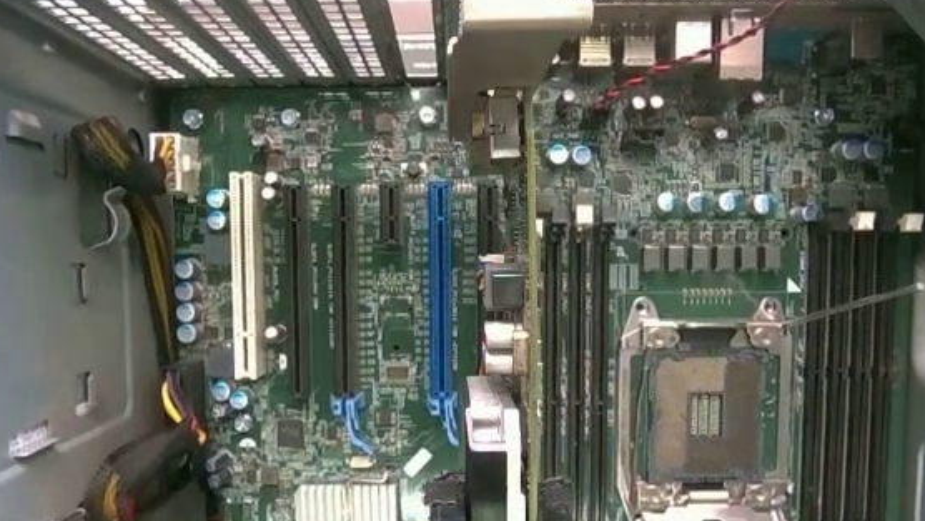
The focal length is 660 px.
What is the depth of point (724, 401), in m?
0.286
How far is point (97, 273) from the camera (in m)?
0.237
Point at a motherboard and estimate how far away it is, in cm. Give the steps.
Pixel: (717, 213)
Edge pixels: (176, 287), (907, 322)
Span in pixels = sqrt((907 - 176)^2 + (322 - 287)^2) = 732 px
True span: about 31.8 cm
Depth = focal length * true span / span in pixels = 660 * 31.8 / 732 = 28.7 cm
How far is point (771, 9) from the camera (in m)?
0.247
